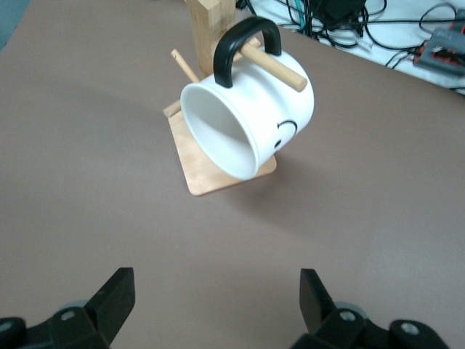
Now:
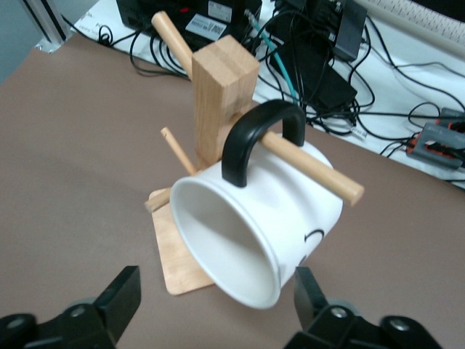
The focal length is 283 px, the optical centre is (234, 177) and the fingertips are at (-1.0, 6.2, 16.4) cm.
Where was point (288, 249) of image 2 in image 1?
[264, 133]
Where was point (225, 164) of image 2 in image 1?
[216, 71]
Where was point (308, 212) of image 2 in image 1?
[281, 106]
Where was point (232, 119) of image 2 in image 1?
[220, 35]
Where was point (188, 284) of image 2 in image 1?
[206, 186]
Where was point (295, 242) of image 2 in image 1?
[270, 128]
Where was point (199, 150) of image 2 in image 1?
[201, 65]
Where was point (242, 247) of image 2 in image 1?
[236, 140]
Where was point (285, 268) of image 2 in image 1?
[262, 148]
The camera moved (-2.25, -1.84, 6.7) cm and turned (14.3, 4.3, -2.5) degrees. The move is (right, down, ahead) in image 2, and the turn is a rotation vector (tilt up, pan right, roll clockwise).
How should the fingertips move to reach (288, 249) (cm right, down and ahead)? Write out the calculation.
In image 1: (264, 133)
Lens distortion: small
With the camera's turn undone = (264, 133) rotated by (-14.3, -4.3, 2.5) degrees = (243, 205)
Disparity in x = 243 - 288 = -45 px
Pixels from centre = 243 - 234 = 9 px
Depth = (focal length * move right - pixels from centre * move ahead) / disparity = (283 * (-2.25) - 9 * 6.7) / (-45) = (-636.75 - 60.3) / (-45) = -697.05 / (-45) = 15.5 cm
Right of the camera = (x - centre x) * depth / focal length = (288 - 234) * 15.5 / 283 = 3.0 cm
Down from the camera = (y - centre y) * depth / focal length = (249 - 177) * 15.5 / 283 = 3.9 cm
Offset = (right, down, depth) - fingertips = (3.0, 3.9, 15.5) - (-1.0, 6.2, 16.4) = (4.0, -2.3, -0.9) cm
Would the fingertips close on that exact spot? no
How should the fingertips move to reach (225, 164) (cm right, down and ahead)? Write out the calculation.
In image 1: (216, 71)
Lens distortion: small
With the camera's turn undone = (216, 71) rotated by (-14.3, -4.3, 2.5) degrees = (199, 145)
Disparity in x = 199 - 225 = -26 px
Pixels from centre = 199 - 234 = -35 px
Depth = (focal length * move right - pixels from centre * move ahead) / disparity = (283 * (-2.25) - (-35) * 6.7) / (-26) = (-636.75 - (-234.5)) / (-26) = -402.25 / (-26) = 15.5 cm
Right of the camera = (x - centre x) * depth / focal length = (225 - 234) * 15.5 / 283 = -0.5 cm
Down from the camera = (y - centre y) * depth / focal length = (164 - 177) * 15.5 / 283 = -0.7 cm
Offset = (right, down, depth) - fingertips = (-0.5, -0.7, 15.5) - (-1.0, 6.2, 16.4) = (0.5, -6.9, -0.9) cm
Would the fingertips close on that exact spot? no
